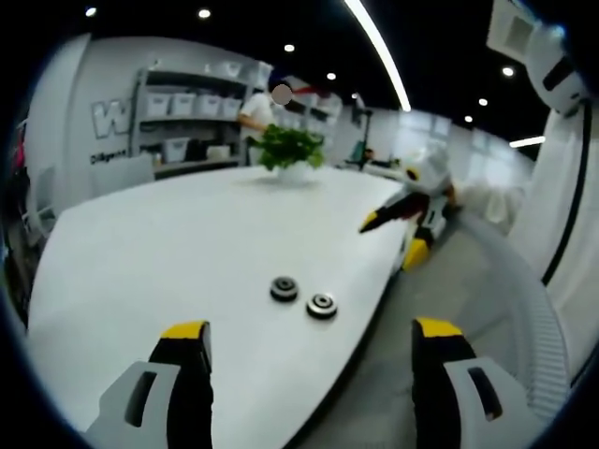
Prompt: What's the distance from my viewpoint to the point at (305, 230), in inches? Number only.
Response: 20.4

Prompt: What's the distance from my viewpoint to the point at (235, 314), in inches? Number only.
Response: 9.6

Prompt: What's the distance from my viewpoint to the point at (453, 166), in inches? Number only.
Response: 146.9

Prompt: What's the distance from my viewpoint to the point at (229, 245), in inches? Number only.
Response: 15.8

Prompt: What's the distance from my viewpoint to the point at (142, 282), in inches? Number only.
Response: 9.7

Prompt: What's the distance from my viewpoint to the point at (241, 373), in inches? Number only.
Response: 6.5

